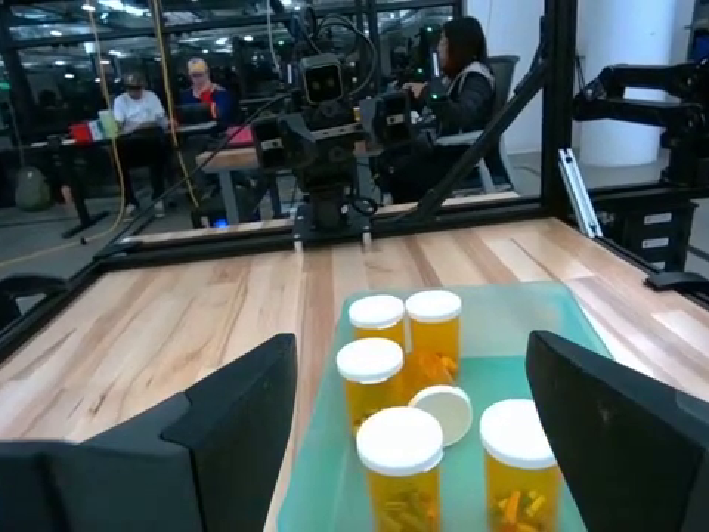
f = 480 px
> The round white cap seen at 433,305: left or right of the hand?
Right!
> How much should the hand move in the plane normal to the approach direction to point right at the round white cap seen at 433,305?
You'd move 3.8 cm to the right and 10.4 cm down.
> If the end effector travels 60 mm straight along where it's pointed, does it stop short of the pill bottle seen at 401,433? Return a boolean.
true
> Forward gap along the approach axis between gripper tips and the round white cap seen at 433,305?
26.3 cm in the pointing direction.
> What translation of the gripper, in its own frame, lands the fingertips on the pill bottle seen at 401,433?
Measured from the fingertips in the gripper frame, the pill bottle seen at 401,433 lies 0.4 cm to the right, 11.2 cm down and 11.3 cm forward.
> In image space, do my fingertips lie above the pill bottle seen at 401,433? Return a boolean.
True.
